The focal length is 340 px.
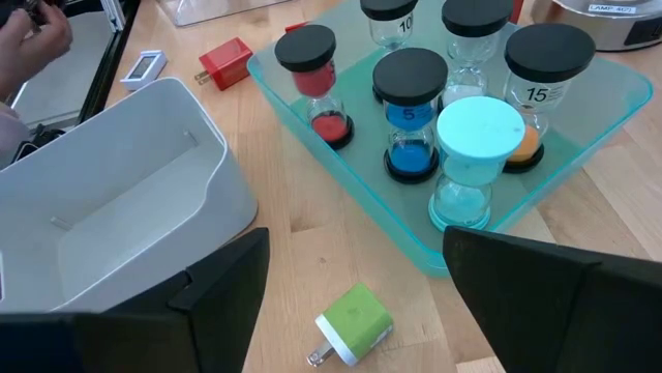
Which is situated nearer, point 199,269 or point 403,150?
point 199,269

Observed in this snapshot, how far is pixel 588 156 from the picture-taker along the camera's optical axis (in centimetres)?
22.3

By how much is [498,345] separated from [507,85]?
19.2 centimetres

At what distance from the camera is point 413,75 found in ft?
0.684

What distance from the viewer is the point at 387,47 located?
0.288 metres

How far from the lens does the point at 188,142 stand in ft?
1.142

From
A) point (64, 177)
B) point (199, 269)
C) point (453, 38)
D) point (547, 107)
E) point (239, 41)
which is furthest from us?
point (239, 41)

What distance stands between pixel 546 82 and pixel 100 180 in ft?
1.219

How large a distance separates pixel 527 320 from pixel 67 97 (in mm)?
594

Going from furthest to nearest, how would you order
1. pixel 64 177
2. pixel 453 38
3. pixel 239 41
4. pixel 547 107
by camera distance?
1. pixel 239 41
2. pixel 64 177
3. pixel 453 38
4. pixel 547 107

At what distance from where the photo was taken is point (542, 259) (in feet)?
0.219

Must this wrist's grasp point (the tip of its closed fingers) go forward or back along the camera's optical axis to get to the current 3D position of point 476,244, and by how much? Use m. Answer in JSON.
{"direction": "back", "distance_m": 0.022}

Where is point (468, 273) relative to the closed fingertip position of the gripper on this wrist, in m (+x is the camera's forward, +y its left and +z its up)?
(-0.017, -0.027, -0.005)

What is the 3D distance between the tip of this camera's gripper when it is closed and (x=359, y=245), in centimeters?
15.5

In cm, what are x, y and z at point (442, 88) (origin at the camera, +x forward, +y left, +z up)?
(20.2, -6.7, 5.8)

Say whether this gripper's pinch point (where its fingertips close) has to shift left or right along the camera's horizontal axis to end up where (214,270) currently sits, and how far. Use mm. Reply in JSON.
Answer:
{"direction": "left", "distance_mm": 36}

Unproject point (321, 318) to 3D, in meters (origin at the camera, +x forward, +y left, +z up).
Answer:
(0.205, 0.006, -0.081)

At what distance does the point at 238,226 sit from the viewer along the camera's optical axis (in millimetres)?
278

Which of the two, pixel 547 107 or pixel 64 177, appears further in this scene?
pixel 64 177

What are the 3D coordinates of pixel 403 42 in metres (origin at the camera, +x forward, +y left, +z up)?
(0.285, -0.063, 0.121)

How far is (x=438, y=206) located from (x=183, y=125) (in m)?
0.253

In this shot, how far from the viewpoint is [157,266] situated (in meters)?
0.246

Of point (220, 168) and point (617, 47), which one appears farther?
point (617, 47)

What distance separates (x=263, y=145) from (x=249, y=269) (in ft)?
0.866

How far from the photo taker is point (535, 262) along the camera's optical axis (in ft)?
0.224

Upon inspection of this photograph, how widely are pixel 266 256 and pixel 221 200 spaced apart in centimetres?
15.2

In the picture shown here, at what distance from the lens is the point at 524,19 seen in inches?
14.49
